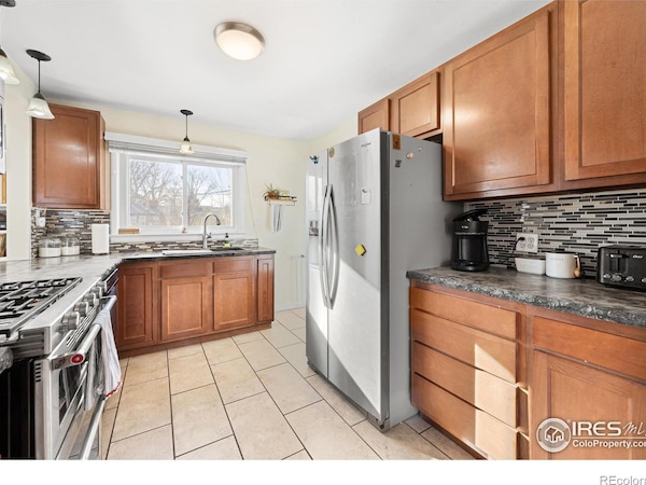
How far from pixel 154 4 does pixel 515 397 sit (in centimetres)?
269

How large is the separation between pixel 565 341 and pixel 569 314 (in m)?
0.11

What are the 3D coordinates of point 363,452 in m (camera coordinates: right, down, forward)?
(0.21, 1.10, 1.47)

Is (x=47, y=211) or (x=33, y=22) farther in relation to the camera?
(x=47, y=211)

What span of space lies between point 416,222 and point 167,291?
233 cm

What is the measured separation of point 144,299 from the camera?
258 cm

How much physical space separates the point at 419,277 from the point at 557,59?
126cm

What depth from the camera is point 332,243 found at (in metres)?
1.95

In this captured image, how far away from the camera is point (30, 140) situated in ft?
7.73

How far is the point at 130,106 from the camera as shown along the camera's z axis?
2849mm

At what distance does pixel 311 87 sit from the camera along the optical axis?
8.09ft

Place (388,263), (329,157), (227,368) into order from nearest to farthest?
(388,263), (329,157), (227,368)

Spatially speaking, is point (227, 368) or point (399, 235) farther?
point (227, 368)

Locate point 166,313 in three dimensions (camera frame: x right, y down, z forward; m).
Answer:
(-1.49, 0.67, 2.67)

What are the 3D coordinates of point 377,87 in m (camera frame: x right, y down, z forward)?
(0.48, -1.35, 2.45)

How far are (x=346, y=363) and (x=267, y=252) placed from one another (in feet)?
5.53

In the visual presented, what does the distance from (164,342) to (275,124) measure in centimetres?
264

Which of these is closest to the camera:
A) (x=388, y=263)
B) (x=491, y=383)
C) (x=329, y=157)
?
(x=491, y=383)

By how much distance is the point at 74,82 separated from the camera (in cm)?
237

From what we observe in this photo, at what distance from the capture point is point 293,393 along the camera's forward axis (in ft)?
6.50

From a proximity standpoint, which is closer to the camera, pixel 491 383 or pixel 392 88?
pixel 491 383

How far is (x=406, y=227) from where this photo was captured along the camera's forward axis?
5.55 ft

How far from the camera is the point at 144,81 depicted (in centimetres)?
236
